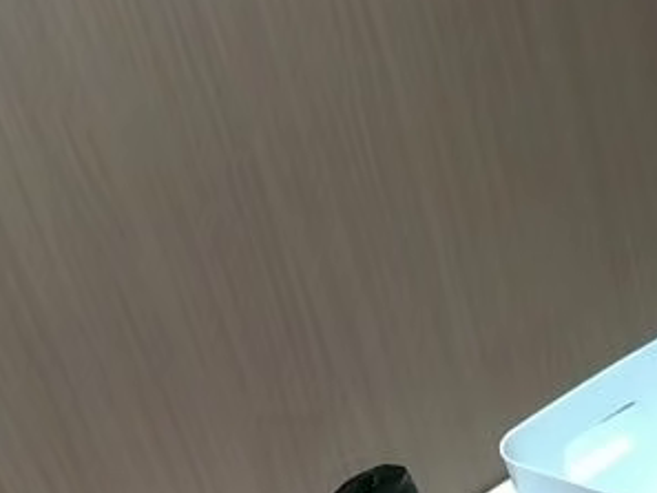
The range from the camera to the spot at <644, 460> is 0.578 m.
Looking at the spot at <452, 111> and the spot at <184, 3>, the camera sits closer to the spot at <184, 3>.
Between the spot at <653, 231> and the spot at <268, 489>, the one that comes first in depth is the spot at <268, 489>.
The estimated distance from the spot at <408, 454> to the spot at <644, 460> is 0.163 m.
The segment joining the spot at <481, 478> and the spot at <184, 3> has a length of 0.414 m.
